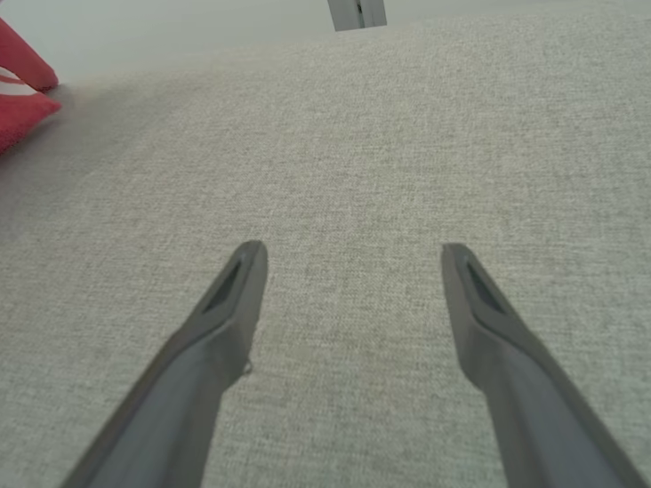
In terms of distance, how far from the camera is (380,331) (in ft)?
0.433

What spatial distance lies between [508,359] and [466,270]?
2.4 cm

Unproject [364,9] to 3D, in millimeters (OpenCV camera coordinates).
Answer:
(53, -316, 571)

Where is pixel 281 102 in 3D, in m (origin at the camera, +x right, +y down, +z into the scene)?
(-0.024, -0.078, 0.241)

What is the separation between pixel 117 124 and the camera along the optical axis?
27.4 centimetres

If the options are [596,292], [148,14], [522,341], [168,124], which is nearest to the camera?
[522,341]

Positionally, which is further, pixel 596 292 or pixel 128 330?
pixel 128 330

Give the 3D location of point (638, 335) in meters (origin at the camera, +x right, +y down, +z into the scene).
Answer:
(0.082, 0.024, 0.112)

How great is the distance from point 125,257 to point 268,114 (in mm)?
104

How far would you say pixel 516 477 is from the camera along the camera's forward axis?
0.220 feet

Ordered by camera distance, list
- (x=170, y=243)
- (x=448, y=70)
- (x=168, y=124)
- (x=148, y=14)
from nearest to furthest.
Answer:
(x=170, y=243) < (x=448, y=70) < (x=168, y=124) < (x=148, y=14)

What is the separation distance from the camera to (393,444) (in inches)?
4.41

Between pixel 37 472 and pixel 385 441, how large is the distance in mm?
104

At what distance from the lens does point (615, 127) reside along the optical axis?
16.3 cm

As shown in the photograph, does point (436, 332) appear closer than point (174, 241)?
Yes

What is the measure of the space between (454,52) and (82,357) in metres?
0.228

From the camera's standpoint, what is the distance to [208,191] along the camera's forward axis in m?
0.198

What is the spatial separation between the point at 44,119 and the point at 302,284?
10.89 inches

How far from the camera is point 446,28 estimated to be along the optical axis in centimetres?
27.1

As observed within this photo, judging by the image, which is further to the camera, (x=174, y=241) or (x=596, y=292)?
(x=174, y=241)

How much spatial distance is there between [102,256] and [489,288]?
160 mm

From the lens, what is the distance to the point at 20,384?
0.155m

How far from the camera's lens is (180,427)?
6.7cm
